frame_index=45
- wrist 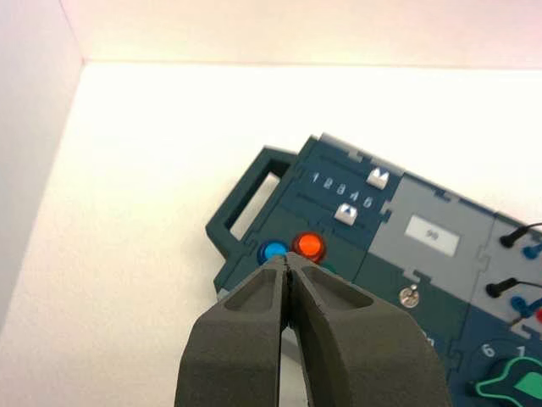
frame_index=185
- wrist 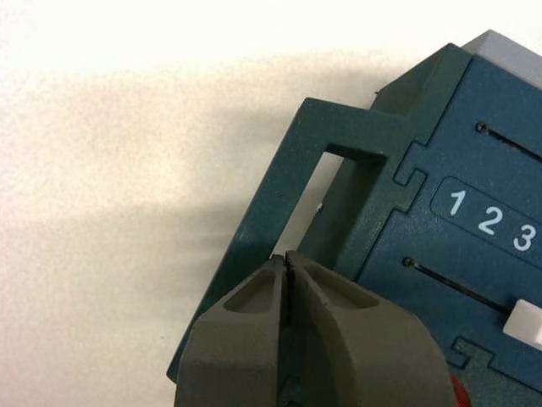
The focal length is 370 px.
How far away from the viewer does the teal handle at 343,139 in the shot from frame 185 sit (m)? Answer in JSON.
{"answer_m": 0.135}
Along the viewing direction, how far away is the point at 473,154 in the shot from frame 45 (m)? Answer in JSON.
{"answer_m": 0.522}
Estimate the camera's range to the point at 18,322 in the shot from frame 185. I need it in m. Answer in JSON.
{"answer_m": 0.219}
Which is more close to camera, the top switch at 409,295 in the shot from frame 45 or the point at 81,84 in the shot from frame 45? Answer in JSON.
{"answer": "top switch at 409,295 in the shot from frame 45"}
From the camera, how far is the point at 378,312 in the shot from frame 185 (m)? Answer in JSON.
{"answer_m": 0.086}
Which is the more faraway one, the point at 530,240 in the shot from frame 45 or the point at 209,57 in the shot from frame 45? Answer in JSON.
{"answer": "point at 209,57 in the shot from frame 45"}
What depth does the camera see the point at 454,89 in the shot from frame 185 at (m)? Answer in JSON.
{"answer_m": 0.135}
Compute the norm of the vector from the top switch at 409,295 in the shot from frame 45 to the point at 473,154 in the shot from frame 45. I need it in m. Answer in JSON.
{"answer_m": 0.293}
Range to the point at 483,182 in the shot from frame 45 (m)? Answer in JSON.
{"answer_m": 0.498}
